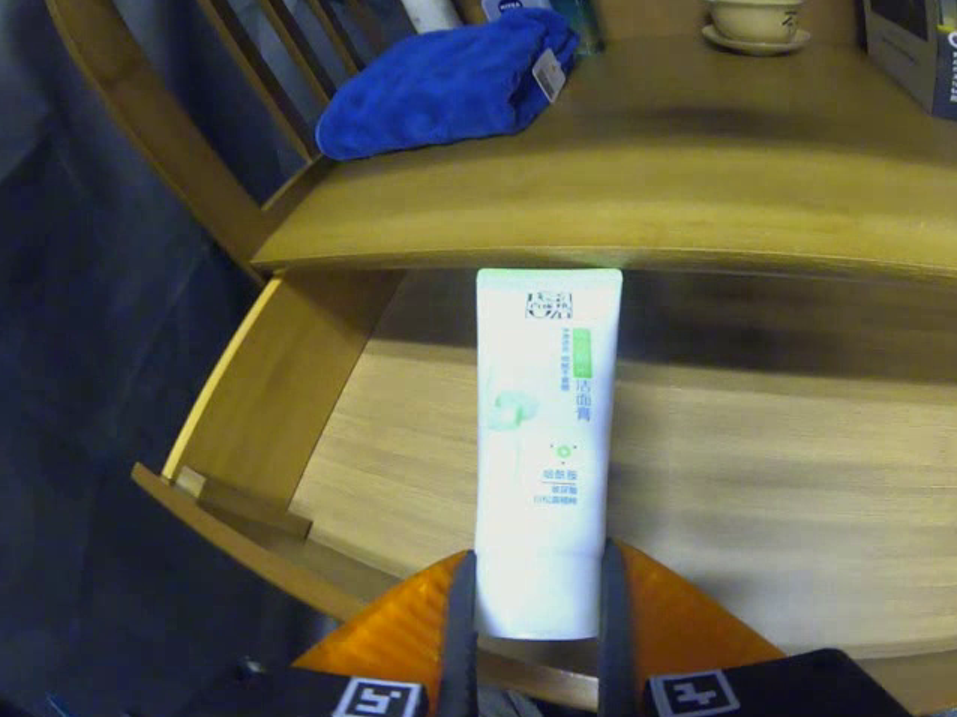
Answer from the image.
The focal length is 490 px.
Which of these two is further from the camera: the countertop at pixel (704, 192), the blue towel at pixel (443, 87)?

The blue towel lies farther out.

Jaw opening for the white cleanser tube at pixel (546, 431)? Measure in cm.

3.6 cm or so.

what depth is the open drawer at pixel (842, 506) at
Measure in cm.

Roughly 22.6 cm from the viewpoint.

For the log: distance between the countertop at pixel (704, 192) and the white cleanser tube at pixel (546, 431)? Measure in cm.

16.0 cm

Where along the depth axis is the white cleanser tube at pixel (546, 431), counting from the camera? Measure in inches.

5.2 in.

